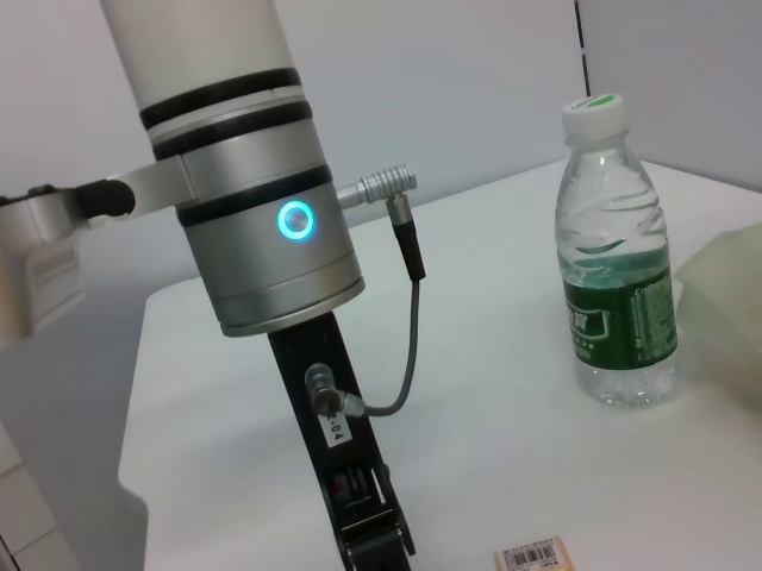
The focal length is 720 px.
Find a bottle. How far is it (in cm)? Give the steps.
Position in the image: (612, 243)
Edge pixels: (597, 97), (628, 406)
Size in the image = sqrt((628 - 597)**2 + (406 - 97)**2) = 311 px
Actual size ~ 17.8 cm
Depth = focal length * actual size / size in the image = 720 * 17.8 / 311 = 41.2 cm
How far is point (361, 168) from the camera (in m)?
0.893
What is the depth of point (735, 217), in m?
0.644
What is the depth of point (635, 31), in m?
0.789
